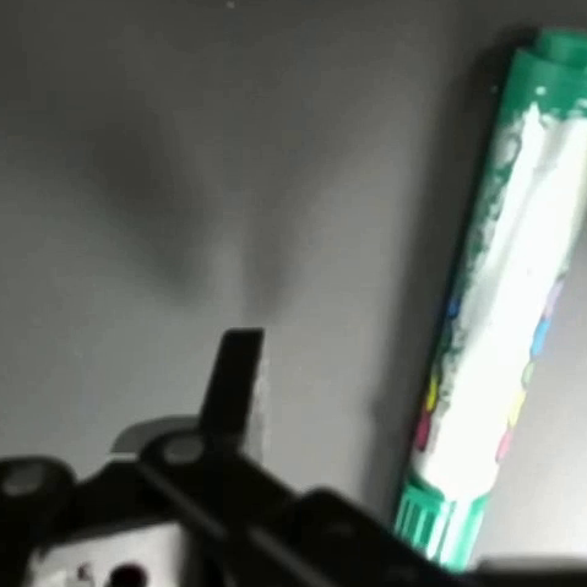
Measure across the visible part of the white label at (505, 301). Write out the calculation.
True span ≈ 1.4 cm
Endpoints: (466, 288), (542, 314)
Span in pixels = sqrt((542 - 466)^2 + (314 - 288)^2) = 80 px
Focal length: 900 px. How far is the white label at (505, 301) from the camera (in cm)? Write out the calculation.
Distance from the camera = focal length * true span / span in pixels = 900 * 1.4 / 80 = 15.8 cm
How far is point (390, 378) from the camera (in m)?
0.18
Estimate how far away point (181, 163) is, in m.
0.16
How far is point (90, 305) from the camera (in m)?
0.17
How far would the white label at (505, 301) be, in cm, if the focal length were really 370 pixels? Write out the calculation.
Distance from the camera = focal length * true span / span in pixels = 370 * 1.4 / 80 = 6.5 cm
